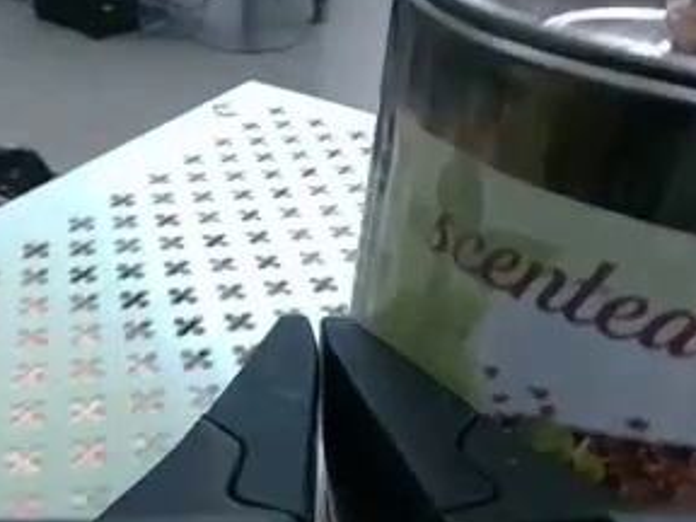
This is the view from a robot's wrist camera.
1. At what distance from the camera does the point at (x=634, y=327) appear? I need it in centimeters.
The camera is 8.1 cm from the point at (x=634, y=327).
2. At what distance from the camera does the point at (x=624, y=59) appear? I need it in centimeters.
The camera is 7.2 cm from the point at (x=624, y=59).
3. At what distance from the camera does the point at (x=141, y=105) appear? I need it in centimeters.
The camera is 263.7 cm from the point at (x=141, y=105).
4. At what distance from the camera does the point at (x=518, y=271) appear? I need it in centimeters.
The camera is 8.5 cm from the point at (x=518, y=271).
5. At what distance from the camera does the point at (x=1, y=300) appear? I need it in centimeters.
The camera is 17.0 cm from the point at (x=1, y=300).
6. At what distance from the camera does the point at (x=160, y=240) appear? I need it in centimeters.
The camera is 19.9 cm from the point at (x=160, y=240).
